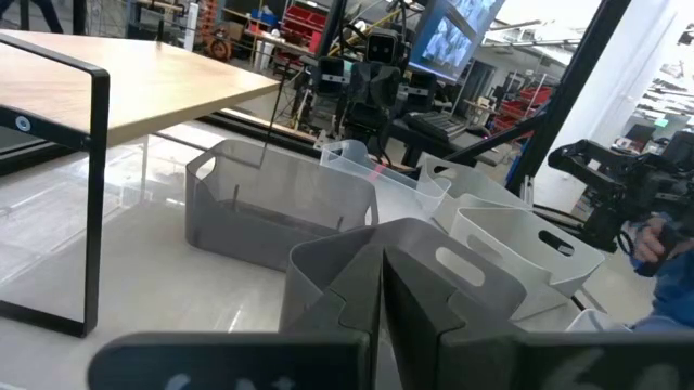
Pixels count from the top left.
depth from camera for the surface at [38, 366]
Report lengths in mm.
197mm
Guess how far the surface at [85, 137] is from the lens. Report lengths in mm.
185mm
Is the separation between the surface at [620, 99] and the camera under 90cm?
No
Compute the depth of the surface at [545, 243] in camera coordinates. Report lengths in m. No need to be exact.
0.56m
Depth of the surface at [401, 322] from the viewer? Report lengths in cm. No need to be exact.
8cm
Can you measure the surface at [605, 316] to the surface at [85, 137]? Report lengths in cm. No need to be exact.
54cm
